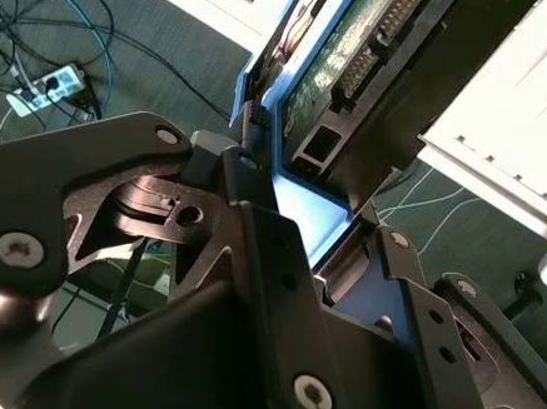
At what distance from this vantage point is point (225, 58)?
128.9 cm

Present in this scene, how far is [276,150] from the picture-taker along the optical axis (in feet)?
0.457

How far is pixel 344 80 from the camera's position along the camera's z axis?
0.404ft

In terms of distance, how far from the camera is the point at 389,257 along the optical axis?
0.122 m

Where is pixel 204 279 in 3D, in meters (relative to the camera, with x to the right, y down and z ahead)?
(-0.014, 0.015, 0.099)

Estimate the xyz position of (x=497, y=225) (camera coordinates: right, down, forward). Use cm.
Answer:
(69.5, 6.5, 156.9)

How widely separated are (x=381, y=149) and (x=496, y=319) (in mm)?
50

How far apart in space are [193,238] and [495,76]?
43.3cm

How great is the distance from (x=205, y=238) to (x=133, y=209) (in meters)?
0.019

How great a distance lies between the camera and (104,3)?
1.212 metres

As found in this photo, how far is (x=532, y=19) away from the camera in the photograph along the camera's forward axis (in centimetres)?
43.5

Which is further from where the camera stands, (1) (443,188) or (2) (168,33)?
(1) (443,188)

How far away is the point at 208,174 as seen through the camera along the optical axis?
4.62 inches

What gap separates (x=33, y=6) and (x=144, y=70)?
317 millimetres

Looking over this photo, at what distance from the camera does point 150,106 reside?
1.364 m

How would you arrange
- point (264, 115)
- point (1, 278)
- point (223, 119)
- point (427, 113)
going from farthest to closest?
point (223, 119) → point (264, 115) → point (427, 113) → point (1, 278)

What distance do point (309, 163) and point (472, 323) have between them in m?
0.056

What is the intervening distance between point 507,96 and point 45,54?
1197 millimetres

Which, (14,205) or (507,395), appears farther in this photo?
(507,395)

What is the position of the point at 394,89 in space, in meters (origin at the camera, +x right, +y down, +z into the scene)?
(0.029, -0.028, 0.119)

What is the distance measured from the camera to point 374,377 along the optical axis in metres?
0.088

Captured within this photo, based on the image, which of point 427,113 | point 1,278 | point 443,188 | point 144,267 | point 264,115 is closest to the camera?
point 1,278

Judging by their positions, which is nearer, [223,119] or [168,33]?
[168,33]
